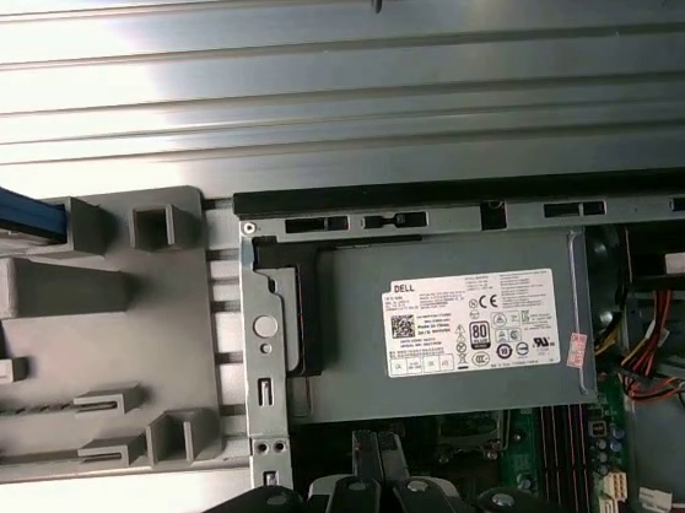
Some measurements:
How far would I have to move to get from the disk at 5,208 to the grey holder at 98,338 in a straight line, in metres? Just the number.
0.126
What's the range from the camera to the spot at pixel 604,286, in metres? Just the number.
0.362
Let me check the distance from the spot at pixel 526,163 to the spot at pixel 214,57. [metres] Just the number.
0.260
